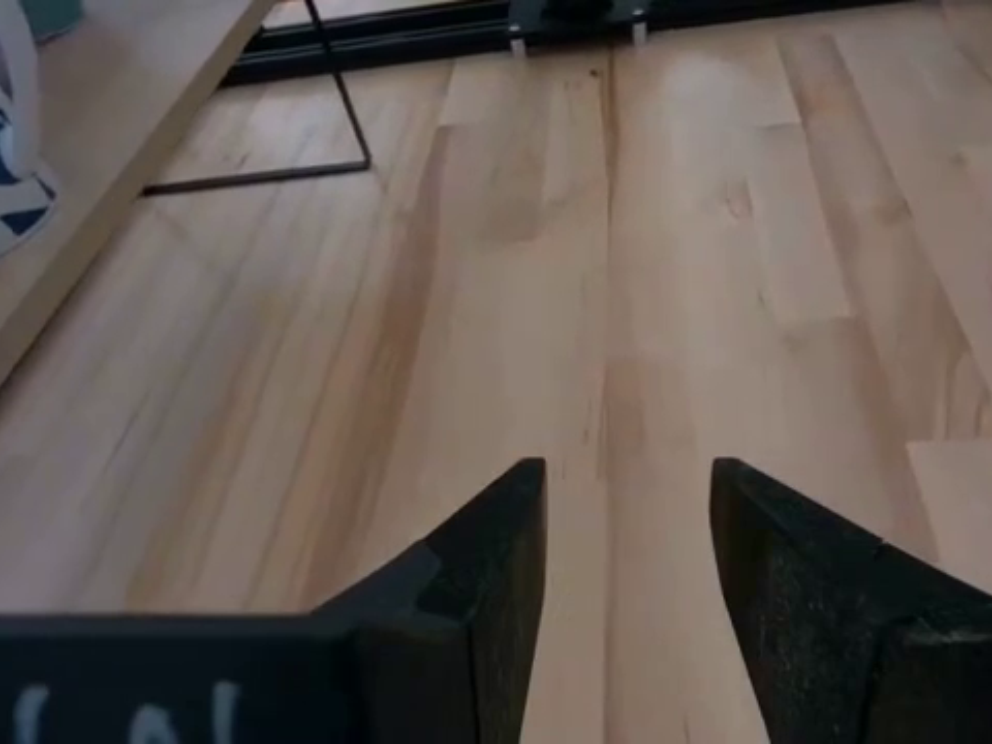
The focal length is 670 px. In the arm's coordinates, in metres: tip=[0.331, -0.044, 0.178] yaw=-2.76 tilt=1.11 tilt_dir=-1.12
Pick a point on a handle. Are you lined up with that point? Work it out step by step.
Handle: at (21, 164)
Where the gripper would land if lowered vertically: below the image
Error right in the image ≈ -0.215 m
Error up in the image ≈ 0.160 m
Image right, in the arm's axes = (cos(yaw), sin(yaw)) = (cos(-2.76), sin(-2.76)) = (-0.928, -0.372)
Image up, in the arm's axes = (-sin(yaw), cos(yaw)) = (0.372, -0.928)
Move = error right × image right + error up × image up = -0.215 × (-0.928, -0.372) + 0.160 × (0.372, -0.928) = (0.259, -0.069) m
Target = tip + move = (0.331, -0.044) + (0.259, -0.069) = (0.590, -0.113) m
Length of the move = √(0.259² + (-0.069)²) = 0.268 m
Lined up (within 0.02 m)? 0.268 ≥ 0.02, so no
